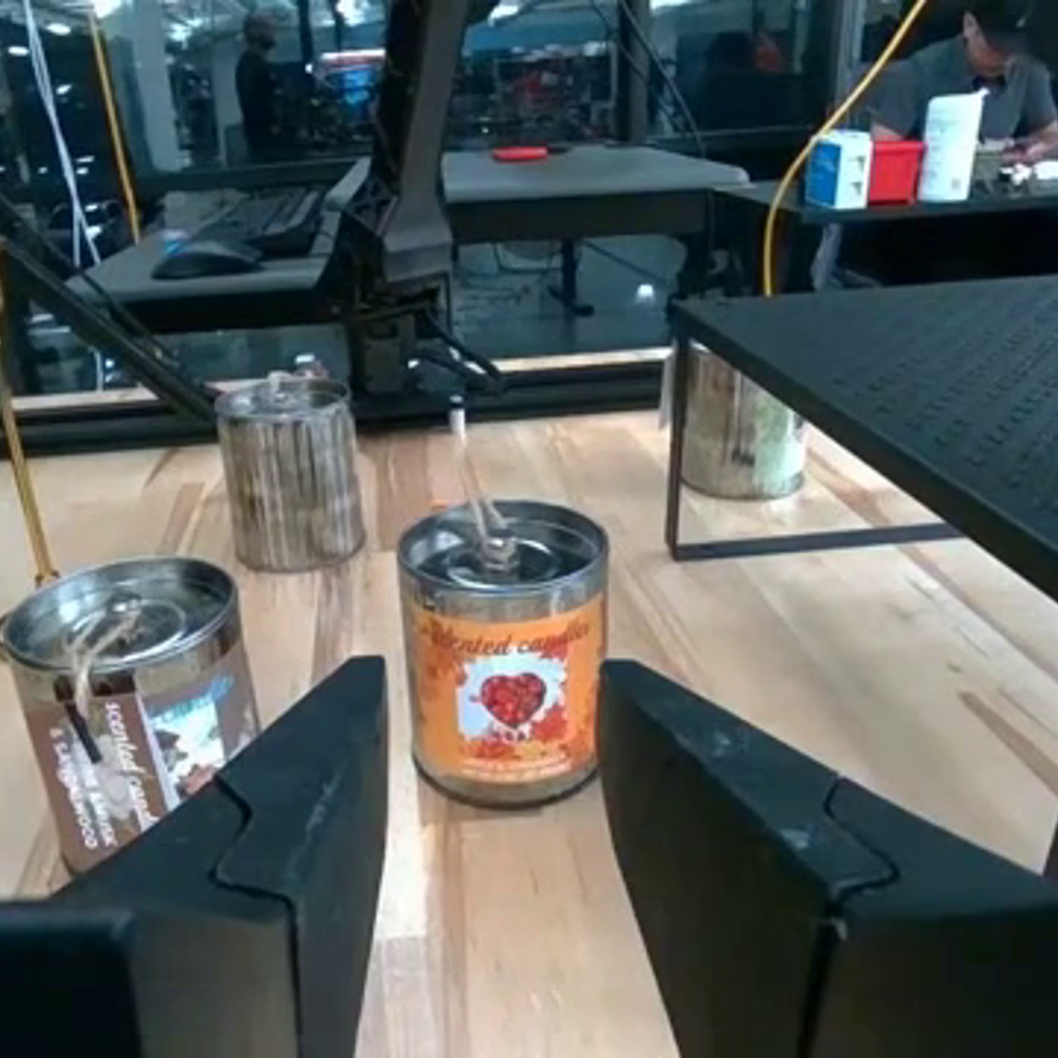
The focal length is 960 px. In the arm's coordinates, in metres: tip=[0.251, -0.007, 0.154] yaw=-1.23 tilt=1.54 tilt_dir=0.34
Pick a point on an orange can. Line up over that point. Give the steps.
Orange can: pixel (506, 592)
Going straight down, the gripper lands: below the picture
Error right in the picture ≈ 0.014 m
Error up in the picture ≈ 0.188 m
Picture right, in the arm's axes = (cos(yaw), sin(yaw)) = (cos(-1.23), sin(-1.23)) = (0.334, -0.942)
Picture up, in the arm's axes = (-sin(yaw), cos(yaw)) = (0.942, 0.334)
Move = error right × picture right + error up × picture up = 0.014 × (0.334, -0.942) + 0.188 × (0.942, 0.334) = (0.182, 0.050) m
Goal = tip + move = (0.251, -0.007) + (0.182, 0.050) = (0.433, 0.043) m
Length of the move = √(0.182² + 0.050²) = 0.189 m
Lined up to begin with (within 0.02 m)? 0.189 ≥ 0.02, so no
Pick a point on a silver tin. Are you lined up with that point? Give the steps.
Silver tin: pixel (286, 421)
Going straight down, the gripper lands: below the picture
Error right in the picture ≈ -0.086 m
Error up in the picture ≈ 0.404 m
Picture right, in the arm's axes = (cos(yaw), sin(yaw)) = (cos(-1.23), sin(-1.23)) = (0.334, -0.942)
Picture up, in the arm's axes = (-sin(yaw), cos(yaw)) = (0.942, 0.334)
Move = error right × picture right + error up × picture up = -0.086 × (0.334, -0.942) + 0.404 × (0.942, 0.334) = (0.352, 0.216) m
Goal = tip + move = (0.251, -0.007) + (0.352, 0.216) = (0.603, 0.209) m
Length of the move = √(0.352² + 0.216²) = 0.413 m
Lined up (within 0.02 m)? 0.413 ≥ 0.02, so no
